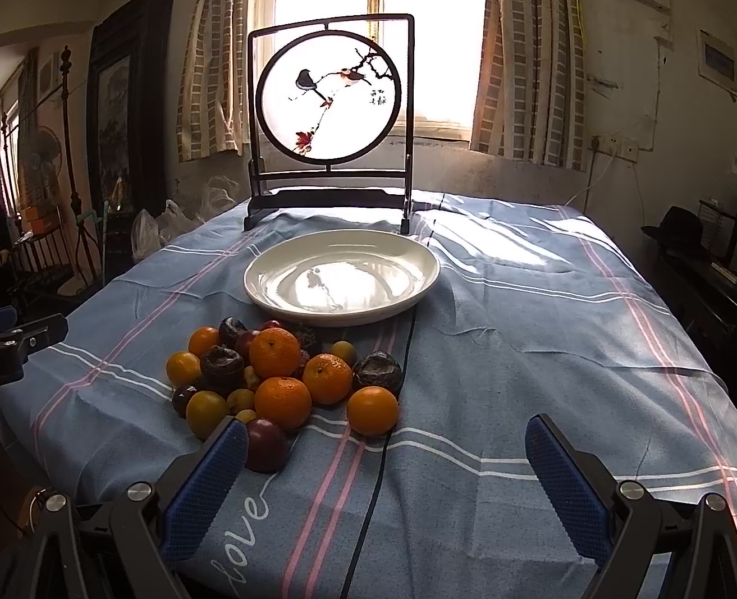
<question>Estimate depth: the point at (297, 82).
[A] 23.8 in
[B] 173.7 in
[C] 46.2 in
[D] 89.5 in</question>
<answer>A</answer>
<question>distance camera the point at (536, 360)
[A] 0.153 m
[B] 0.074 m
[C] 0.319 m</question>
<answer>C</answer>
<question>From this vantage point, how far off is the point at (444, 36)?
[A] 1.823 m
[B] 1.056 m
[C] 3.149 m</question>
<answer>B</answer>
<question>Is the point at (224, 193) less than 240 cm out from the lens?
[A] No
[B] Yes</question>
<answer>B</answer>
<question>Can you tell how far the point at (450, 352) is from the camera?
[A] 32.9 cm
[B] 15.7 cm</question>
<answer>A</answer>
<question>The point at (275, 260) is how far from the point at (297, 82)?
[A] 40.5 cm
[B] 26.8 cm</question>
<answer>A</answer>
